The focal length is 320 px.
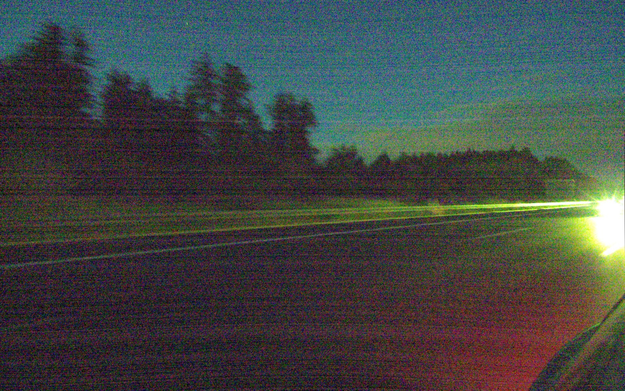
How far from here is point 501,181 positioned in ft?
236

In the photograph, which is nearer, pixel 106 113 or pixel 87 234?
pixel 87 234

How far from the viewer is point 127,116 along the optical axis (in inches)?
2755

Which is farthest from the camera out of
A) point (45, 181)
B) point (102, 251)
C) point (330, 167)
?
point (330, 167)

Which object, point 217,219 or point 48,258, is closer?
point 48,258

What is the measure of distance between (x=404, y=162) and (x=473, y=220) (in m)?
54.1

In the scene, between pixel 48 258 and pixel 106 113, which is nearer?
pixel 48 258

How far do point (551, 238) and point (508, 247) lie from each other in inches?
130

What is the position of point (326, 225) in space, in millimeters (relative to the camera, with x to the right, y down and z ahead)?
(820, 1503, 14914)

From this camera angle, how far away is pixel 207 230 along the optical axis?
41.6 ft

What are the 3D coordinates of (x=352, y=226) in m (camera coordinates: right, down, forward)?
(1.97, 1.52, 14.56)

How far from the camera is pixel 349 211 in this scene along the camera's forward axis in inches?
709

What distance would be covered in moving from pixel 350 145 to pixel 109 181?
2195 inches

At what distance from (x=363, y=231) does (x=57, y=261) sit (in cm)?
949

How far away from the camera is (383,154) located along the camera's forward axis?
69243 millimetres

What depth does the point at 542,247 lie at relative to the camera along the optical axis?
907cm

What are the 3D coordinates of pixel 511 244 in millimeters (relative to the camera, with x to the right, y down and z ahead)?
(6145, 1518, 9755)

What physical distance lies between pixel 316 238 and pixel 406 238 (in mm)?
3009

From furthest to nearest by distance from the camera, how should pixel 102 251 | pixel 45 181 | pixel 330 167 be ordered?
pixel 330 167
pixel 45 181
pixel 102 251

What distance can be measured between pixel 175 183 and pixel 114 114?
2366 inches

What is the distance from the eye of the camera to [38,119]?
168ft

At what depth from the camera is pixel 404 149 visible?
72.5 m

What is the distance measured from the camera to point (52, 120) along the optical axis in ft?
168
